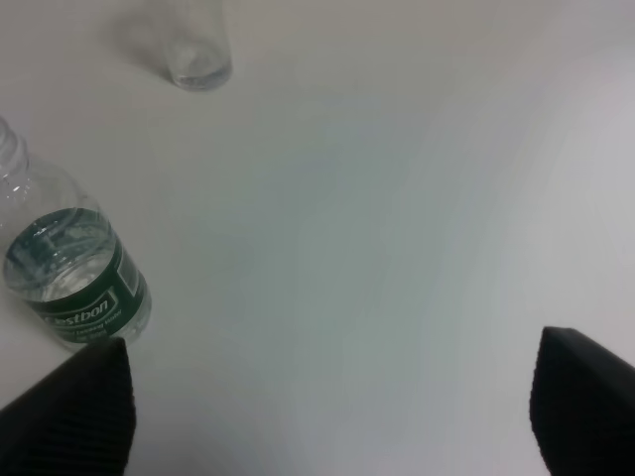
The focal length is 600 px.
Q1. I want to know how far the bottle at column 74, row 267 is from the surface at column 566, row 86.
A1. 40.5 cm.

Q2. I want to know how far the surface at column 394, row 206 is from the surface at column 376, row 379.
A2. 13.1 cm.

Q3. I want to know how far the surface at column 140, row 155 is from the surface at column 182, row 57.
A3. 8.5 cm.

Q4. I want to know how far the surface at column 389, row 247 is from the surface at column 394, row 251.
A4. 0.5 cm.

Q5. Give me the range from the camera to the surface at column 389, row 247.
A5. 40.6 cm.

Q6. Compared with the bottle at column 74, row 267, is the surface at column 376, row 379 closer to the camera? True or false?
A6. False.

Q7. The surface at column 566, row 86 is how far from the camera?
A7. 50.2 cm.

